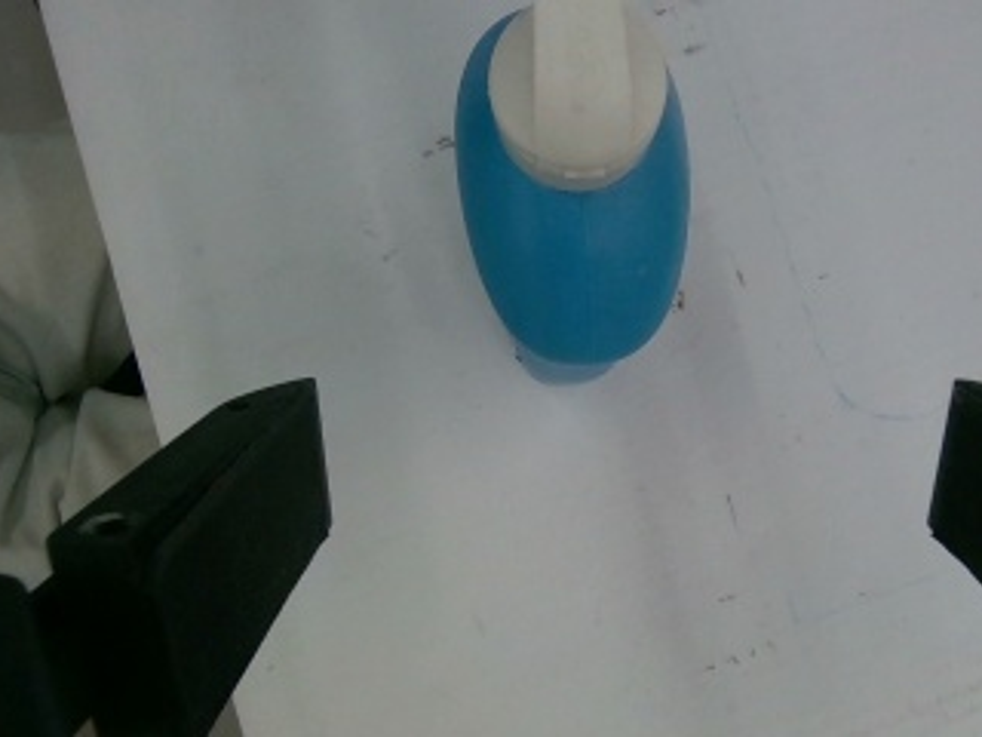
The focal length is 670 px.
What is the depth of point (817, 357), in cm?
30.8
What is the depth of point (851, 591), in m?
0.302
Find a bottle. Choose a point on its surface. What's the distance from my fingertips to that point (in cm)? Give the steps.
Where the fingertips would meet: at (619, 406), depth ≈ 11.2 cm
Bottle: at (569, 124), depth ≈ 11.6 cm
Forward = object depth - fingertip depth = 11.6 - 11.2 = 0.4 cm
Right of the fingertips ≈ -0.8 cm
Down from the fingertips ≈ -4.9 cm
Straight-line distance = √(forward² + right² + down²) = √(0.4² + (-0.8)² + (-4.9)²) = 5.0 cm
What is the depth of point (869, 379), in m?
0.309
